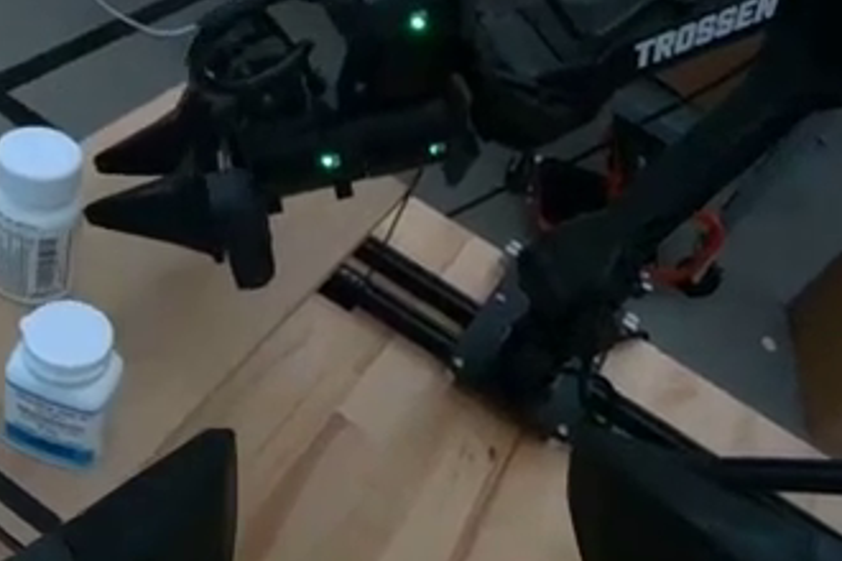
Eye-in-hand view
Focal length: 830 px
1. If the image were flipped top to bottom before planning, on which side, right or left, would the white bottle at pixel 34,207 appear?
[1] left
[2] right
1
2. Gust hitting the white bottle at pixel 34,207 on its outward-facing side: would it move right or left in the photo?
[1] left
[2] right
2
